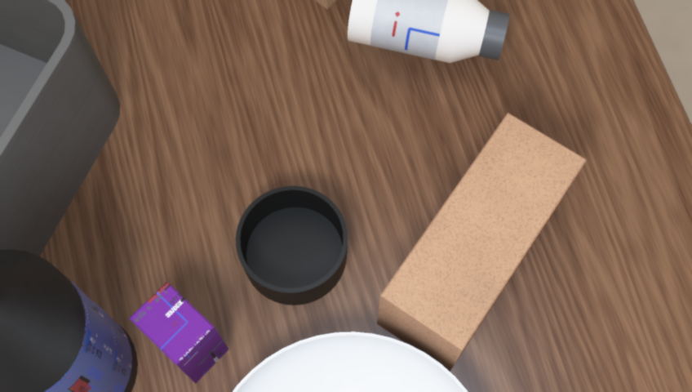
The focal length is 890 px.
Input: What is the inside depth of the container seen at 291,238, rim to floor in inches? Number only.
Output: 1.1
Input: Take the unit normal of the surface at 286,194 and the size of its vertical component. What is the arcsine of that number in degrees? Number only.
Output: 1
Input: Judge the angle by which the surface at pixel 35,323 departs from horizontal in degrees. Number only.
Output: 60
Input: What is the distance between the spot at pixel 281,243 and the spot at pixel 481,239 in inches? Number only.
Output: 5.1
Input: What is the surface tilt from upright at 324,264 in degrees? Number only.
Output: 90
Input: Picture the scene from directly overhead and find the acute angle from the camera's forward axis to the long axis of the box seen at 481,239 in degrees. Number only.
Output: 36
